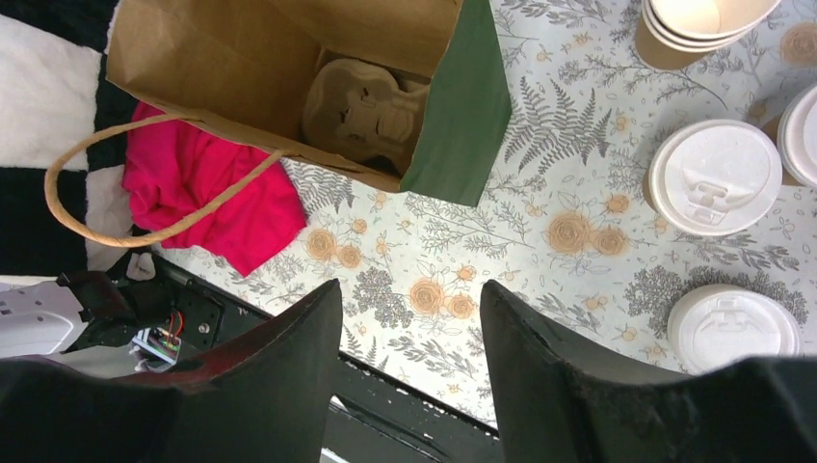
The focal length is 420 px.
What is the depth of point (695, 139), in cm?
31.3
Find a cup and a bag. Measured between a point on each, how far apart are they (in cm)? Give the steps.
Cup: at (716, 169), depth ≈ 31.1 cm
Bag: at (220, 60), depth ≈ 32.3 cm
Gap across the image ≈ 39.0 cm
Depth gap = 32.3 - 31.1 = 1.2 cm
Distance = √(gap across the image² + depth gap²) = √(39.0² + 1.2²) = 39.0 cm
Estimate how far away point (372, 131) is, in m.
0.447
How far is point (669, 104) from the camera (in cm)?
40.7
